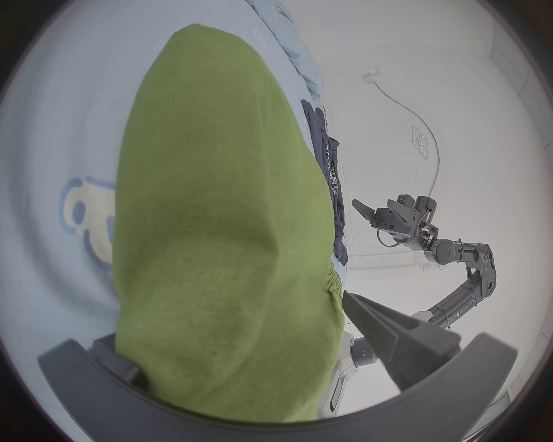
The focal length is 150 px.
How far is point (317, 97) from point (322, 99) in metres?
0.43

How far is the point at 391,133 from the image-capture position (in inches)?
26.13

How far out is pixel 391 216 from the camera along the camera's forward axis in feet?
0.84

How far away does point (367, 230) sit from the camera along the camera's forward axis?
73.0 cm

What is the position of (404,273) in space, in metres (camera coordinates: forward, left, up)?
(0.600, -0.662, -0.271)

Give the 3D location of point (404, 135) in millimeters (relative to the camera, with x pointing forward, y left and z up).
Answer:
(624, -741, 497)

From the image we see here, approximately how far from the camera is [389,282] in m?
0.63

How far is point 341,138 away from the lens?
0.82 m

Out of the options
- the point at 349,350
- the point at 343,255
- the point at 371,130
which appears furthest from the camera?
the point at 371,130

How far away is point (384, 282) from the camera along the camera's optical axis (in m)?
0.64

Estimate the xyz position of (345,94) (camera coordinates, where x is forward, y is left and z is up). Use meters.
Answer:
(0.804, -0.494, 0.910)

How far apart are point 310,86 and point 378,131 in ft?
1.63

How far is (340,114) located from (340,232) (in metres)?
0.90

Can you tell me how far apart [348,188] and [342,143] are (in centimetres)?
29.5

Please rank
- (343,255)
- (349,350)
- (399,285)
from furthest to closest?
(399,285) > (343,255) > (349,350)

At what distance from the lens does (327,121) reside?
0.88m

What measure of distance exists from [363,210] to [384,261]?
58.4 centimetres

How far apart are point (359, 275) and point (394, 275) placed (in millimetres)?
189

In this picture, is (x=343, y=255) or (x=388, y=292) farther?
(x=388, y=292)

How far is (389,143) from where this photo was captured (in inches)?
26.46

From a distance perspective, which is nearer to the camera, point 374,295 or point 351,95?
point 374,295

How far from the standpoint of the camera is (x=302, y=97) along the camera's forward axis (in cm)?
39.4
